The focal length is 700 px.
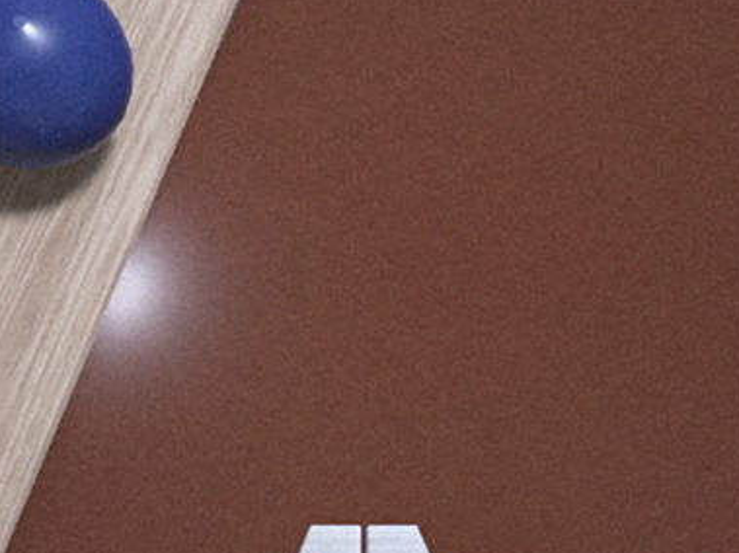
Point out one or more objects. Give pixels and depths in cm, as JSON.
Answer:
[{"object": "ball", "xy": [20, 63], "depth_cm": 16.7}]

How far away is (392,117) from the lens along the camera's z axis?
1309mm

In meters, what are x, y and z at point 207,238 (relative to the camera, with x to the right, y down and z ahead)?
(-0.266, -0.063, 1.151)

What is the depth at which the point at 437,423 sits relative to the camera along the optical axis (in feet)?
4.181

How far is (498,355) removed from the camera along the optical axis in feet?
4.392

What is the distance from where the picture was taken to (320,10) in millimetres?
1276

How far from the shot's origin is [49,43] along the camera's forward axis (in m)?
0.169

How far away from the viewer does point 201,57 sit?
0.791 ft

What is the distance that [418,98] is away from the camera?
4.380 ft

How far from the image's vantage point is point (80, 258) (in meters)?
0.219
